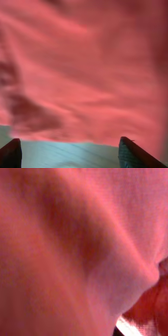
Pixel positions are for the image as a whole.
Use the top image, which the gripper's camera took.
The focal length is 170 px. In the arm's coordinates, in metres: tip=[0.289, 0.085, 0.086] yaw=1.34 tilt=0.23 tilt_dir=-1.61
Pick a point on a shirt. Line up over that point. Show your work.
Shirt: at (75, 66)
Spot straight below the gripper: (90, 82)
Gap right in the image ≈ -0.017 m
Gap up in the image ≈ 0.016 m
Image right, in the arm's axes = (cos(yaw), sin(yaw)) = (cos(1.34), sin(1.34)) = (0.229, 0.973)
Image up, in the arm's axes = (-sin(yaw), cos(yaw)) = (-0.973, 0.229)
Move = gap right · image right + gap up · image up = -0.017 · (0.229, 0.973) + 0.016 · (-0.973, 0.229) = (-0.019, -0.013) m
Goal = tip + move = (0.289, 0.085) + (-0.019, -0.013) = (0.270, 0.072) m
Distance to move = √((-0.019)² + (-0.013)²) = 0.023 m
Lined up already (within 0.02 m)? 0.023 ≥ 0.02, so no
